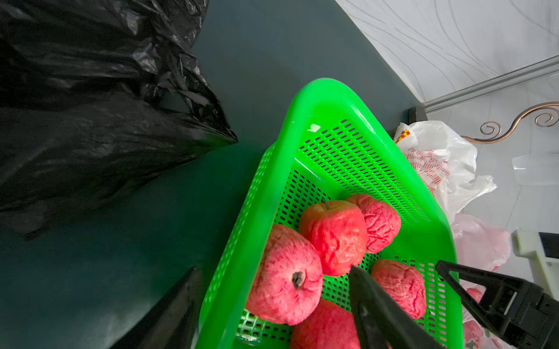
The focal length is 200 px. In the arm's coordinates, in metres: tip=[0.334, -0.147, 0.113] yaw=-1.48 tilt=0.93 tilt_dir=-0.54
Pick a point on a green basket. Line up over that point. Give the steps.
Green basket: at (334, 155)
Where the gripper would land: (206, 253)
Offset right in the image: about 0.121 m
Offset up in the image: about 0.093 m
Image right, in the arm's axes = (cos(yaw), sin(yaw)) = (cos(-1.48), sin(-1.48)) = (0.091, -0.996)
Image up, in the arm's axes = (-sin(yaw), cos(yaw)) = (0.996, 0.091)
Move = offset right * image right + offset up * image up = 0.121 * (0.091, -0.996) + 0.093 * (0.996, 0.091) = (0.104, -0.112) m
Target = tip + move = (0.334, -0.147) + (0.104, -0.112) = (0.438, -0.259) m
Length of the move = sqrt(0.104^2 + (-0.112)^2) = 0.153 m
Lined up before the move (within 0.02 m)? 0.153 >= 0.02, so no
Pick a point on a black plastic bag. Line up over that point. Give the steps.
Black plastic bag: at (94, 58)
Where the gripper would land: (206, 253)
Offset right in the image: about -0.086 m
Offset up in the image: about 0.104 m
Image right, in the arm's axes = (cos(yaw), sin(yaw)) = (cos(-1.48), sin(-1.48)) = (0.091, -0.996)
Image up, in the arm's axes = (-sin(yaw), cos(yaw)) = (0.996, 0.091)
Move = offset right * image right + offset up * image up = -0.086 * (0.091, -0.996) + 0.104 * (0.996, 0.091) = (0.096, 0.095) m
Target = tip + move = (0.334, -0.147) + (0.096, 0.095) = (0.430, -0.052) m
Length of the move = sqrt(0.096^2 + 0.095^2) = 0.135 m
Lined up before the move (within 0.02 m)? 0.135 >= 0.02, so no
